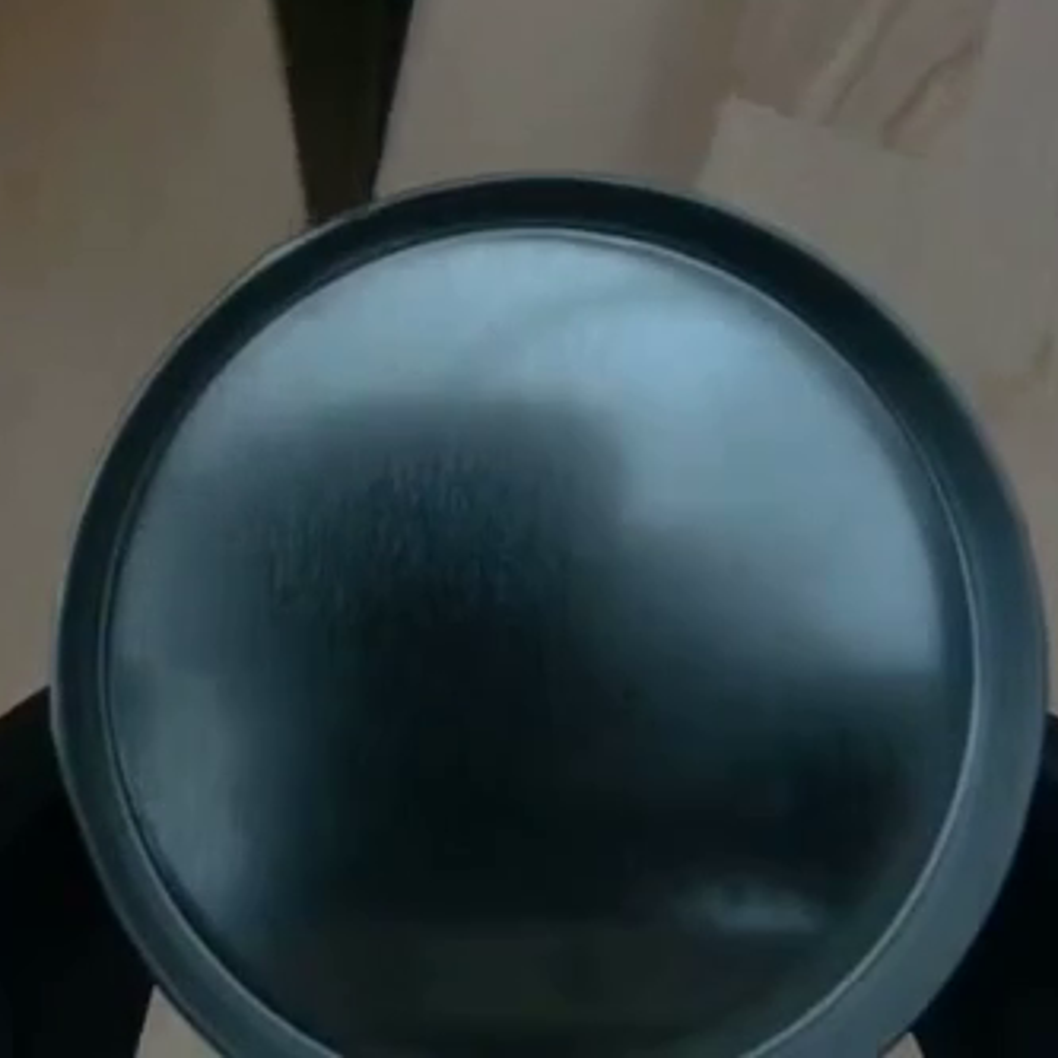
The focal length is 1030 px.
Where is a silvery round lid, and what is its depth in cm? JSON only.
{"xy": [551, 681], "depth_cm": 7.6}
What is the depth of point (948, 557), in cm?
7.6
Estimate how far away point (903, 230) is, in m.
0.196
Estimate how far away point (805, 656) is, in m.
0.076
